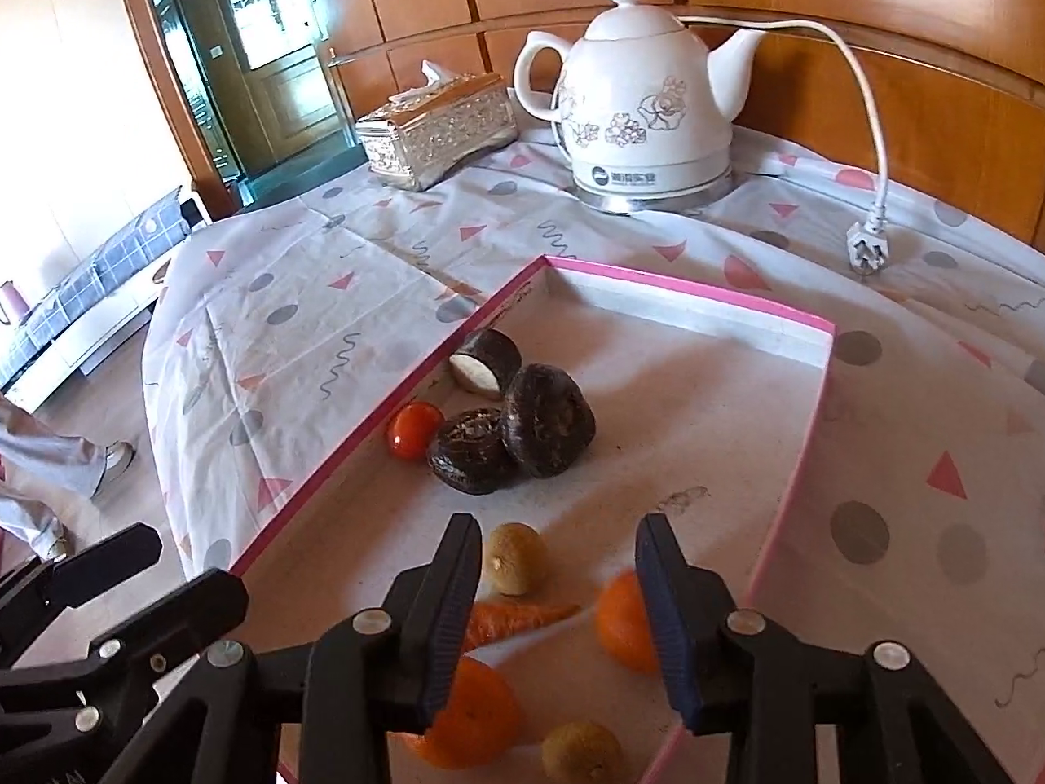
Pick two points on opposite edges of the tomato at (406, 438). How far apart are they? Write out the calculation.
True size: about 3.0 cm
Endpoints: (396, 457), (427, 403)
Size in pixels = sqrt((427 - 396)^2 + (457 - 403)^2) = 62 px
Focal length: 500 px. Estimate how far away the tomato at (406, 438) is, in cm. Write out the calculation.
Depth = focal length * true size / size in pixels = 500 * 3.0 / 62 = 24.2 cm
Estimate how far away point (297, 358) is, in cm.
33.9
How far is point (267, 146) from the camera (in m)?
3.220
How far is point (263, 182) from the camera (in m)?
2.982
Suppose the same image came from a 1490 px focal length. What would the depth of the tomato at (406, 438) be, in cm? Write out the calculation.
Depth = focal length * true size / size in pixels = 1490 * 3.0 / 62 = 72.1 cm
